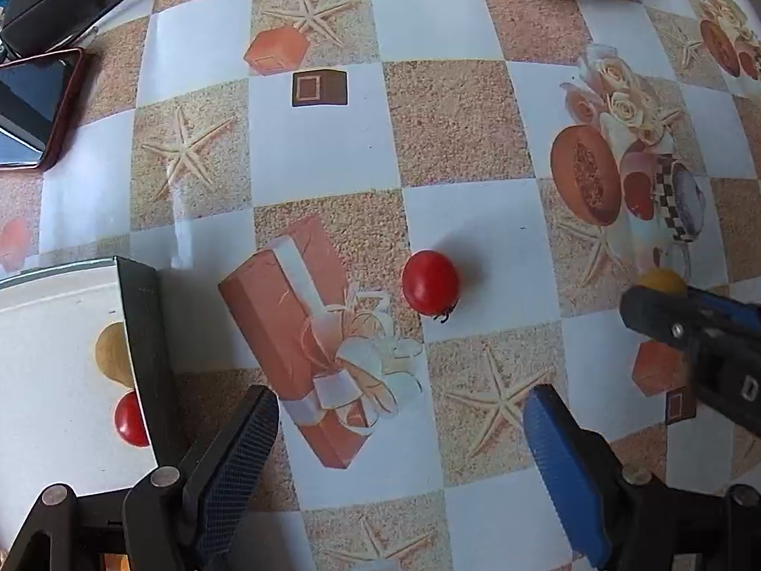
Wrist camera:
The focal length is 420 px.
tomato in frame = true
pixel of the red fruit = x=131, y=419
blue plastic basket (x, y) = can't see any blue plastic basket
